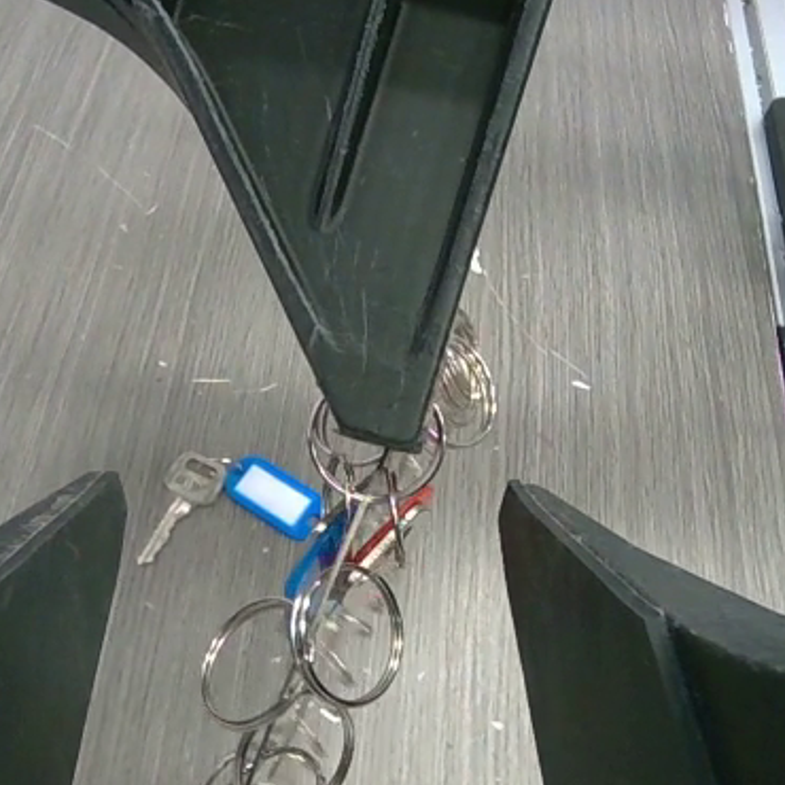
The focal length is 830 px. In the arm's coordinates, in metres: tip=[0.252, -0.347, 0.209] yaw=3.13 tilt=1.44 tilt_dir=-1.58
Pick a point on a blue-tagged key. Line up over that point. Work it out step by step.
Blue-tagged key: at (262, 489)
Spot straight below the gripper: (322, 714)
Gap right in the image ≈ -0.026 m
Gap up in the image ≈ 0.090 m
Image right, in the arm's axes = (cos(yaw), sin(yaw)) = (cos(3.13), sin(3.13)) = (-1.000, 0.012)
Image up, in the arm's axes = (-sin(yaw), cos(yaw)) = (-0.012, -1.000)
Move = gap right × image right + gap up × image up = -0.026 × (-1.000, 0.012) + 0.090 × (-0.012, -1.000) = (0.025, -0.090) m
New position = tip + move = (0.252, -0.347) + (0.025, -0.090) = (0.277, -0.437) m
Distance to move = √(0.025² + (-0.090)²) = 0.093 m
Lined up before the move (within 0.02 m)? 0.093 ≥ 0.02, so no
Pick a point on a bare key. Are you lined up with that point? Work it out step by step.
Bare key: at (196, 480)
Spot straight below the gripper: (322, 714)
Gap right in the image ≈ -0.054 m
Gap up in the image ≈ 0.093 m
Image right, in the arm's axes = (cos(yaw), sin(yaw)) = (cos(3.13), sin(3.13)) = (-1.000, 0.012)
Image up, in the arm's axes = (-sin(yaw), cos(yaw)) = (-0.012, -1.000)
Move = gap right × image right + gap up × image up = -0.054 × (-1.000, 0.012) + 0.093 × (-0.012, -1.000) = (0.053, -0.094) m
New position = tip + move = (0.252, -0.347) + (0.053, -0.094) = (0.305, -0.441) m
Distance to move = √(0.053² + (-0.094)²) = 0.108 m
Lined up (within 0.02 m)? 0.108 ≥ 0.02, so no
